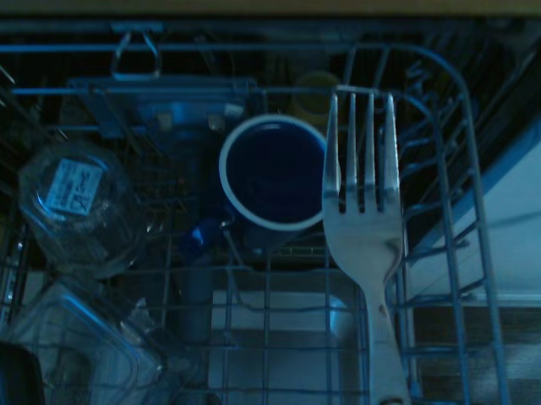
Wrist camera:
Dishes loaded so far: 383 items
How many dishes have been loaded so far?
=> So far, 383 items have been loaded.
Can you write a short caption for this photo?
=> A metal fork above a dishwasher rack holding a cup and clear glassware.
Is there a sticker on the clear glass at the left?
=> Yes, there is
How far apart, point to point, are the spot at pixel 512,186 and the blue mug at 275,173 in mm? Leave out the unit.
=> 223
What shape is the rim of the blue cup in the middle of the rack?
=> Round
